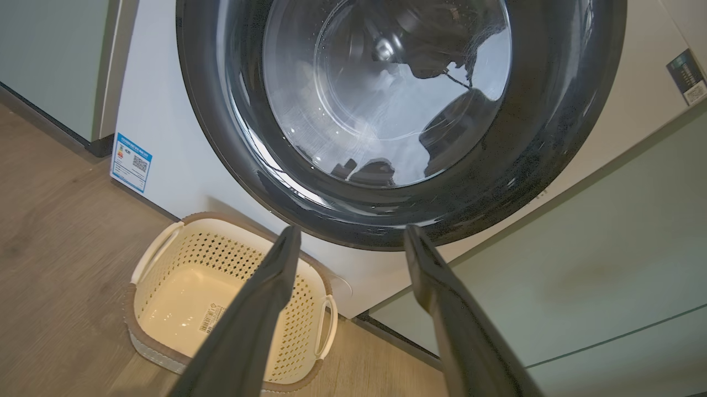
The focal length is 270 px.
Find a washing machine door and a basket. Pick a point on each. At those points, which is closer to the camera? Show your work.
Washing machine door: at (553, 137), depth ~ 30.0 cm
Basket: at (166, 242), depth ~ 40.4 cm
Depths: 30.0 < 40.4
Closer: washing machine door
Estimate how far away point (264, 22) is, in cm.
31.9
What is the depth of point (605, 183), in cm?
34.4
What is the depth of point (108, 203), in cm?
52.1
